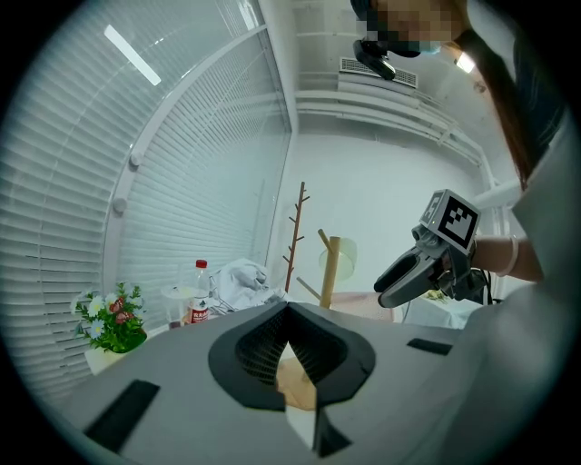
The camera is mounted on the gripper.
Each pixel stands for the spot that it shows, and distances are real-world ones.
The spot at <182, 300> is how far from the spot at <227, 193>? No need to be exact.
Approximately 46 cm

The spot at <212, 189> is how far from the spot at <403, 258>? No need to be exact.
Approximately 62 cm

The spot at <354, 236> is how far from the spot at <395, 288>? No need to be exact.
Approximately 134 cm

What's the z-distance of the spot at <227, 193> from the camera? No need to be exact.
Approximately 57 cm

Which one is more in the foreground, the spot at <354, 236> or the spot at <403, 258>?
The spot at <403, 258>

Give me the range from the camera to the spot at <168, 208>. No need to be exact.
Approximately 31 cm

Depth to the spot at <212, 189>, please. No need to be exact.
Approximately 48 cm

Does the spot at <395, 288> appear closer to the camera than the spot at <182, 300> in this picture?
Yep

